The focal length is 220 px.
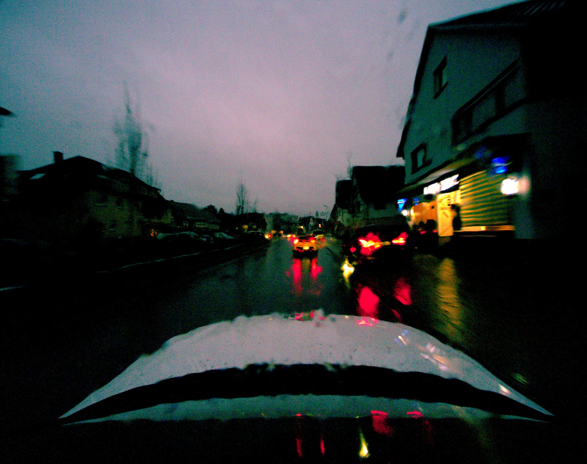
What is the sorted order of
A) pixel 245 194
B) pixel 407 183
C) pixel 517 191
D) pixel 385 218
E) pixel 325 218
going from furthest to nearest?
1. pixel 325 218
2. pixel 385 218
3. pixel 245 194
4. pixel 407 183
5. pixel 517 191

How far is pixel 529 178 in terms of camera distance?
5979 mm

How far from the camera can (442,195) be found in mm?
10586

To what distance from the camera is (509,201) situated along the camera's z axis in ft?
22.1

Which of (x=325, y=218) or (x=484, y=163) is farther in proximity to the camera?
(x=325, y=218)

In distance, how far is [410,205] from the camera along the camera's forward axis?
1371 cm

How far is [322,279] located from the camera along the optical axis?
7188mm

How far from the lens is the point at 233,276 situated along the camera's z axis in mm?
7938

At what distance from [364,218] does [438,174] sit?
54.7ft

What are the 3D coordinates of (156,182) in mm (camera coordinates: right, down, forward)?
(-9809, -3331, 15301)

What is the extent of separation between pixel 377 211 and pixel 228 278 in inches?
877

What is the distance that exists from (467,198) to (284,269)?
308 inches

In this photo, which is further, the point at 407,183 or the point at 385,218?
the point at 385,218

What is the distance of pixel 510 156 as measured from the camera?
6335 mm

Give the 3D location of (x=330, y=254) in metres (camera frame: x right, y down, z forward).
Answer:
(2.34, 1.62, 15.39)

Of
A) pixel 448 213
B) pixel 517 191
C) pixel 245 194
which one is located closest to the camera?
pixel 517 191

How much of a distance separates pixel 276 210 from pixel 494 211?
49.6 m

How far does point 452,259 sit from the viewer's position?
29.0 feet

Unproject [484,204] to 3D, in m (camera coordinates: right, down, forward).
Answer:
(6.62, -0.92, 7.77)

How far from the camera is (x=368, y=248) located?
331 inches

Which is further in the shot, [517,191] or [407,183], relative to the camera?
[407,183]

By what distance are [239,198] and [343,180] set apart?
456 inches

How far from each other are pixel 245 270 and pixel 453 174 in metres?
9.40
